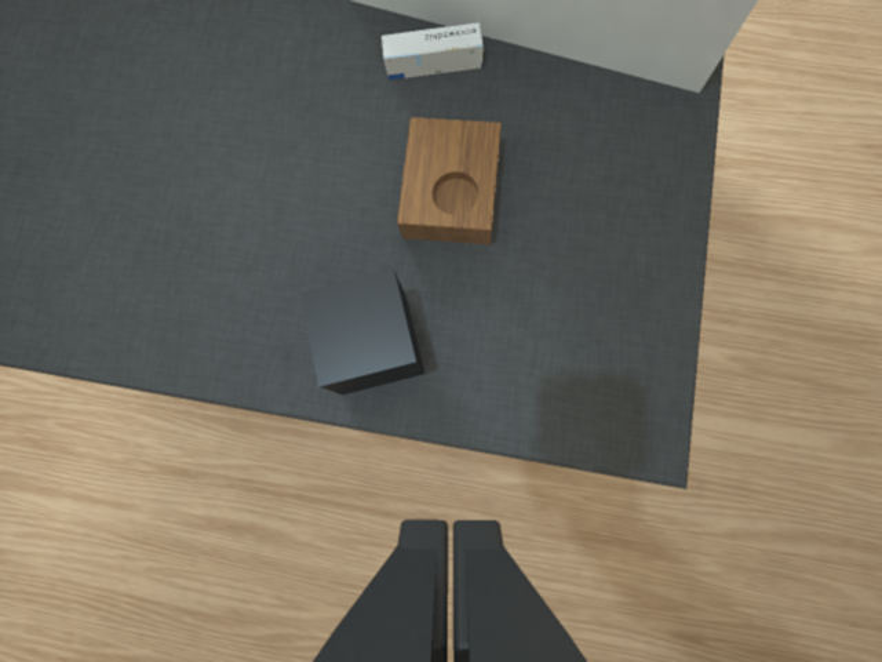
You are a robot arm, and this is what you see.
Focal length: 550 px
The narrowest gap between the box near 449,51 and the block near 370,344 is 0.133 m.
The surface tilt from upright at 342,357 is 90 degrees.
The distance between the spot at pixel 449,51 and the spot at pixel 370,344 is 0.178 m.
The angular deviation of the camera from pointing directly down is 12 degrees.
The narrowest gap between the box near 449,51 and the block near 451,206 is 0.040 m.
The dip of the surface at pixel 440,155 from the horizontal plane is 0 degrees.
